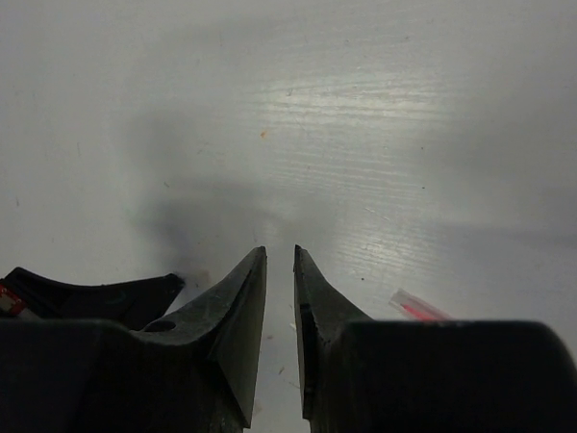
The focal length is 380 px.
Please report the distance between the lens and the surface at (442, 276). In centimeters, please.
The camera is 21.0 cm from the surface at (442, 276).
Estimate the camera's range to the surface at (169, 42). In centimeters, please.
27.9 cm, roughly.
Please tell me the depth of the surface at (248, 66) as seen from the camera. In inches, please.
9.7 in or so.
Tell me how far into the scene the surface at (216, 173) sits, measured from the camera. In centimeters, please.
Roughly 28.3 cm.
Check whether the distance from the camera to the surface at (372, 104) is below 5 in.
no
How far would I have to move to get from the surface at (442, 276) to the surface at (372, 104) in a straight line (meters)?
0.104 m or so.
